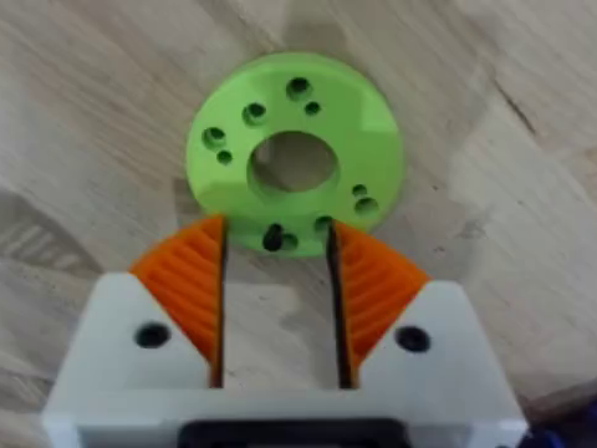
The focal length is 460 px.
1. Tell me if the spot at [378, 132] is beyond 7 cm from the camera.
yes
2. How far back is the spot at [527, 357] relative to the spot at [590, 51], as seen by the camera? Tell me briefly.
Just about 8.9 cm.
3. Need depth of the spot at [98, 352] from the camera. Tell me briefly.
Somewhere near 13.2 cm.
